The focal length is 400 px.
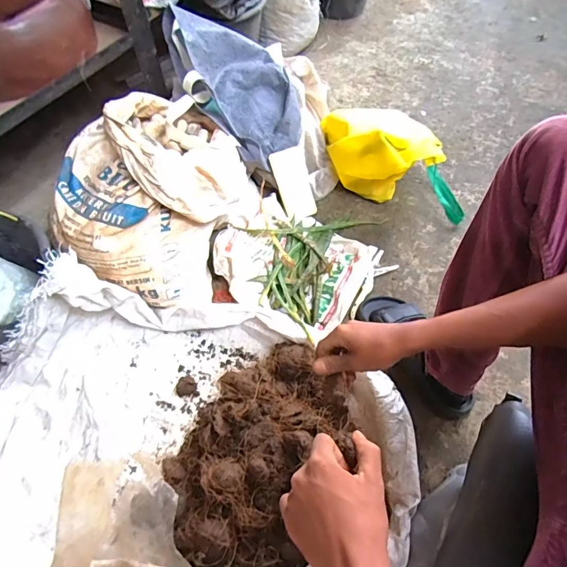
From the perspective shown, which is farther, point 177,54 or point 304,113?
point 304,113

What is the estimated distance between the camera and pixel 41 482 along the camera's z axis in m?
0.690

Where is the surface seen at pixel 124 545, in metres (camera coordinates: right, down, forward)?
(-0.258, 0.424, 0.645)

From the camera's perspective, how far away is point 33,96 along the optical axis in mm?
732

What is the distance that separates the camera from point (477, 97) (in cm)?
119.7

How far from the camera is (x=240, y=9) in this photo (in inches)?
40.21

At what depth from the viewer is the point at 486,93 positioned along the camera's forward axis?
120.0cm

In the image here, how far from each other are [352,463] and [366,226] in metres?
0.668

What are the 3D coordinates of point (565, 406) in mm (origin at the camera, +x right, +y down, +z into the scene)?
(288, 126, 407)

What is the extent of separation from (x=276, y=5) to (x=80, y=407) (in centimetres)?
116.0

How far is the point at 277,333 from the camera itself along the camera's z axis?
2.584 feet

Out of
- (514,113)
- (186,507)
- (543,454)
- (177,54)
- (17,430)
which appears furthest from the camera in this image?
(514,113)

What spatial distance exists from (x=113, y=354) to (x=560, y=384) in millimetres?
746

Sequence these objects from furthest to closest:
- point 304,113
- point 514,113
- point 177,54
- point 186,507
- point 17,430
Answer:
point 514,113 → point 304,113 → point 177,54 → point 17,430 → point 186,507

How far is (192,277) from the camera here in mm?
808

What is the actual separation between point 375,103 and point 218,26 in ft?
1.693

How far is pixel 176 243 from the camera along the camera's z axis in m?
0.765

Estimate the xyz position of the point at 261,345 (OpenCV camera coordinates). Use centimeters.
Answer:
(-4.5, 12.7, 81.3)

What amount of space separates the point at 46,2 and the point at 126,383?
697mm

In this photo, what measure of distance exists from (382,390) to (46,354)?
620mm

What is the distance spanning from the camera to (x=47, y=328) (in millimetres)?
693

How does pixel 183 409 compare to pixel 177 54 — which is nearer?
pixel 183 409

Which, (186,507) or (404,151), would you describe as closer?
(186,507)
